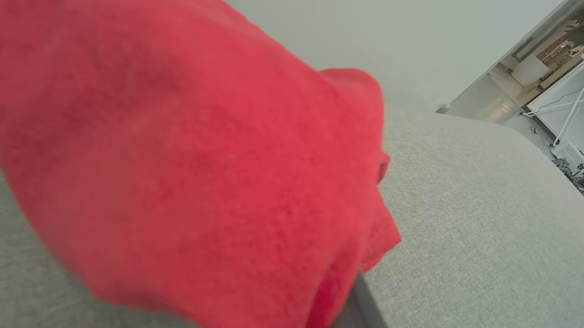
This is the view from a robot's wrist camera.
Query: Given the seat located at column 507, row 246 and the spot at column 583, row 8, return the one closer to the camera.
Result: The seat located at column 507, row 246
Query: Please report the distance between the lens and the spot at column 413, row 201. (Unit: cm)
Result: About 24.7 cm
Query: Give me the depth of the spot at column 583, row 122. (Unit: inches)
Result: About 101.5 in
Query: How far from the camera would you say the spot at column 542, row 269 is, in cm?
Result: About 28.8 cm
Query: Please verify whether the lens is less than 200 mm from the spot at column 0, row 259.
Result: Yep
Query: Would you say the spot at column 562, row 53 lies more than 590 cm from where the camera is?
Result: Nope
